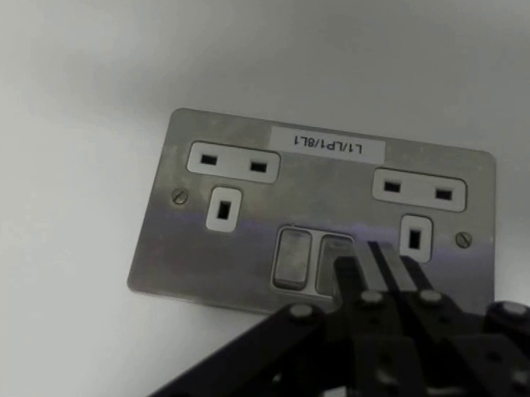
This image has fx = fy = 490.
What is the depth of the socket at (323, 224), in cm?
20.4
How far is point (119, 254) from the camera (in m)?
0.203
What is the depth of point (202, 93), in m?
0.229
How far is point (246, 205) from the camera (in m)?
0.209
